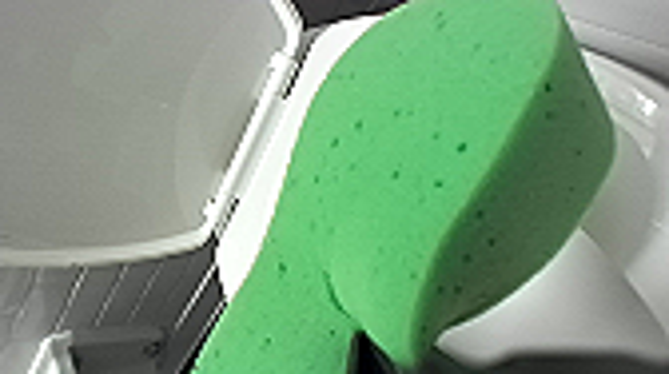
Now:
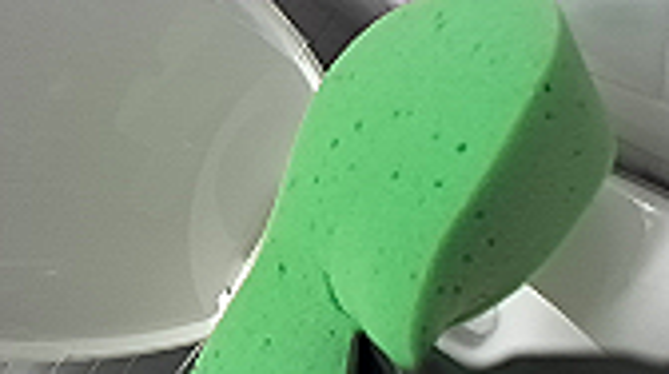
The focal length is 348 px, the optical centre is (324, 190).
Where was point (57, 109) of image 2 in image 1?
[32, 21]
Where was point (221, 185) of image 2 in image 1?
[194, 97]
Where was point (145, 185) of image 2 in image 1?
[123, 97]
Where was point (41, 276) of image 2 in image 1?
[40, 187]
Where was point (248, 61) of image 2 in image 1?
out of view
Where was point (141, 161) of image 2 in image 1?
[117, 73]
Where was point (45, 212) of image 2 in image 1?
[35, 125]
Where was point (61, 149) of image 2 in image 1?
[41, 61]
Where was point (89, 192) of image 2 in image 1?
[73, 105]
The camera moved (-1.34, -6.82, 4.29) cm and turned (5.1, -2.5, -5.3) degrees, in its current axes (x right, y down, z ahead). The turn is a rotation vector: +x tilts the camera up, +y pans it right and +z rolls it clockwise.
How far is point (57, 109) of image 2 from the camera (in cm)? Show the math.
Match in image 1: (32, 21)
Lens distortion: small
Without the rotation = (32, 21) rotated by (-5.1, 2.5, 5.3) degrees = (82, 39)
Shift in y = 39 - 109 = -70 px
Pixels from centre = 39 - 190 = -151 px
Depth = (focal length × move down - pixels from centre × move ahead) / shift = (348 × (-6.82) - (-151) × 4.29) / (-70) = (-2373.36 - (-647.79)) / (-70) = -1725.57 / (-70) = 24.7 cm
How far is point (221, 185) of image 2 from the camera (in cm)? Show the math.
Match in image 1: (194, 97)
Lens distortion: small
Without the rotation = (194, 97) rotated by (-5.1, 2.5, 5.3) degrees = (221, 120)
Shift in y = 120 - 185 = -65 px
Pixels from centre = 120 - 190 = -70 px
Depth = (focal length × move down - pixels from centre × move ahead) / shift = (348 × (-6.82) - (-70) × 4.29) / (-65) = (-2373.36 - (-300.3)) / (-65) = -2073.06 / (-65) = 31.9 cm
